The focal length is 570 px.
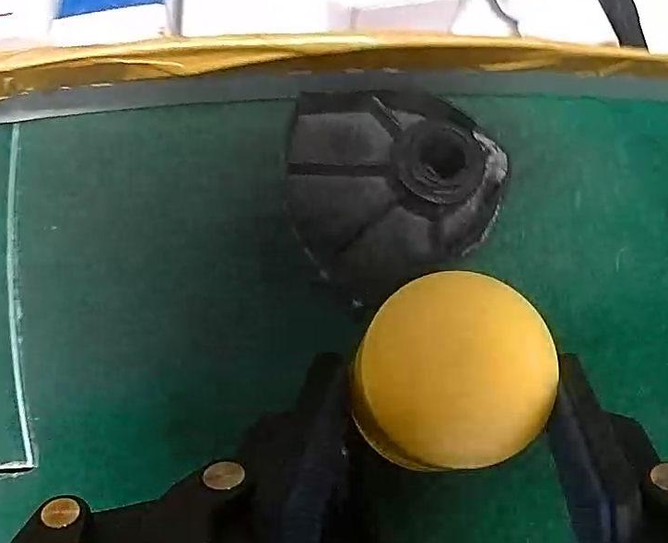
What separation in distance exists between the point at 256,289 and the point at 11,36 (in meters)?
0.106

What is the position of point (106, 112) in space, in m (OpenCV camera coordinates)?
(-0.077, -0.050, 0.172)

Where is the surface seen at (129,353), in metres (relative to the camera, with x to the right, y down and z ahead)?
(-0.060, 0.024, 0.156)

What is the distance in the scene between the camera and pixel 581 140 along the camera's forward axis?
18.0 cm

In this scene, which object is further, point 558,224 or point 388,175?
point 558,224

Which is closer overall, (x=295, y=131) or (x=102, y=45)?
(x=102, y=45)

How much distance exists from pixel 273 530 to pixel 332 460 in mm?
28

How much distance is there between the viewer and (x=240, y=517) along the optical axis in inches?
3.09

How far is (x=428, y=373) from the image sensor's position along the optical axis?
0.337 ft

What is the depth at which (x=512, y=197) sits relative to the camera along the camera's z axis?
172mm

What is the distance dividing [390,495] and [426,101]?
0.365 ft

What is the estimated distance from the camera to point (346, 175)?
0.497ft

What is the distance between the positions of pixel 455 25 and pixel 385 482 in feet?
0.462

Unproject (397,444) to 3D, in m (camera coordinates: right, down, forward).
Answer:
(0.011, 0.033, 0.103)

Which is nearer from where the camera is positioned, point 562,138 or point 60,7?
point 60,7

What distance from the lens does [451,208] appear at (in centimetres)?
14.8

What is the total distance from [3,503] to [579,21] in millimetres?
237

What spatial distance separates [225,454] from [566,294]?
113 mm

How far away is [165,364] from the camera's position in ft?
0.511

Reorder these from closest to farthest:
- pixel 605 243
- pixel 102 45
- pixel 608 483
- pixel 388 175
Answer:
pixel 608 483 → pixel 102 45 → pixel 388 175 → pixel 605 243

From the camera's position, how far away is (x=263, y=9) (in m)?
0.179

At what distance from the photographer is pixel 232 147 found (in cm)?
17.2

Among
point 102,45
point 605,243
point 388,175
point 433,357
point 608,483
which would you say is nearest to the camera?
point 608,483
